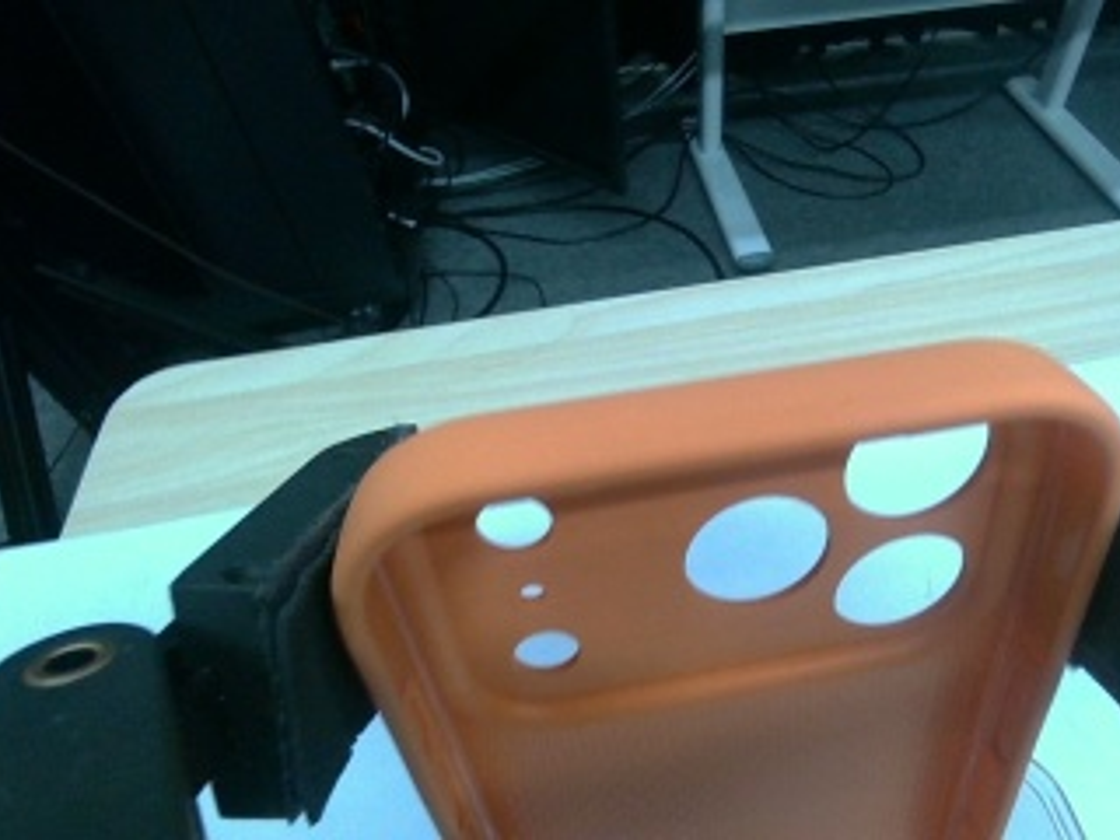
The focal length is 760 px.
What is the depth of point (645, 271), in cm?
136.0
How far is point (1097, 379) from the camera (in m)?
0.269
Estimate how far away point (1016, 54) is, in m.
1.790
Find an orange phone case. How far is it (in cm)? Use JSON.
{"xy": [666, 663], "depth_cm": 8.6}
